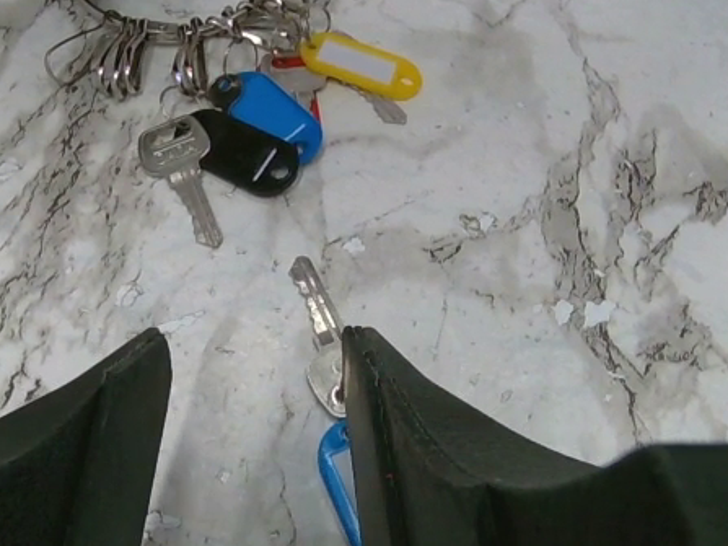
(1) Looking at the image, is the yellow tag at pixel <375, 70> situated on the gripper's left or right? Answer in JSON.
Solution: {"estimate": "right"}
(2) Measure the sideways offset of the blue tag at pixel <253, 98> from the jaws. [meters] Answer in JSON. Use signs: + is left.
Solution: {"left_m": 0.004}
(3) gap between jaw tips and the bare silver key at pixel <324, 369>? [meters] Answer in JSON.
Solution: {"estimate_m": 0.042}
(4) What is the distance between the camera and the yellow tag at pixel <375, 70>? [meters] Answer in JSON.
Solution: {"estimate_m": 0.242}
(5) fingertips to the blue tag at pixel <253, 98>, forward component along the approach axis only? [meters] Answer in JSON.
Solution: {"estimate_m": 0.110}
